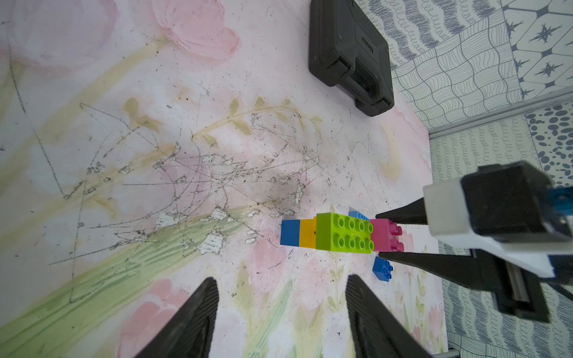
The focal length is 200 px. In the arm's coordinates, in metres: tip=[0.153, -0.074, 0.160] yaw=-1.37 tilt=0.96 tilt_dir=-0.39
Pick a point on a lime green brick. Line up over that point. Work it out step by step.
Lime green brick: at (343, 233)
Going straight down, the gripper lands at: (191, 259)
Error right in the image ~ 0.100 m
Error up in the image ~ 0.025 m
Image right, in the arm's axes = (cos(yaw), sin(yaw)) = (cos(-1.37), sin(-1.37)) = (0.199, -0.980)
Image up, in the arm's axes = (-sin(yaw), cos(yaw)) = (0.980, 0.199)
Move = error right * image right + error up * image up = 0.100 * (0.199, -0.980) + 0.025 * (0.980, 0.199) = (0.044, -0.093) m
Target = tip + move = (0.153, -0.074) + (0.044, -0.093) = (0.197, -0.167) m
Distance to move = sqrt(0.044**2 + (-0.093)**2) = 0.103 m
Lined up before the move (within 0.02 m)? 0.103 >= 0.02, so no
